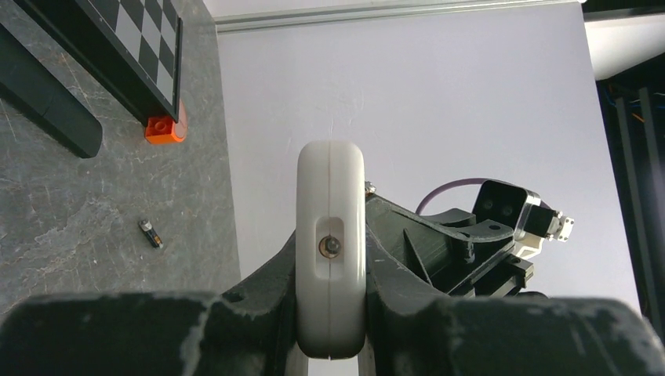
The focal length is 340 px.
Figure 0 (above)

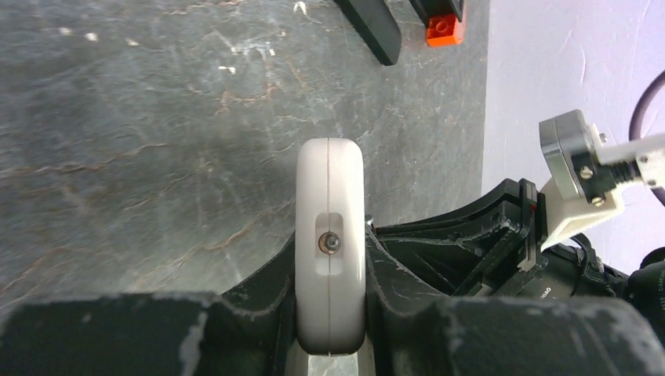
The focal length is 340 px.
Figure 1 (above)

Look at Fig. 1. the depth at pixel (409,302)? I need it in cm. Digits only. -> 7.1
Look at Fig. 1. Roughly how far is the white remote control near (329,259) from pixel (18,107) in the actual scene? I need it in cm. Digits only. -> 10.7
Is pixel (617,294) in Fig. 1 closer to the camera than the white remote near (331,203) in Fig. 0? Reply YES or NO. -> NO
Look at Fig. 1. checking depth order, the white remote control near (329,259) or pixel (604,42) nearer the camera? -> white remote control near (329,259)
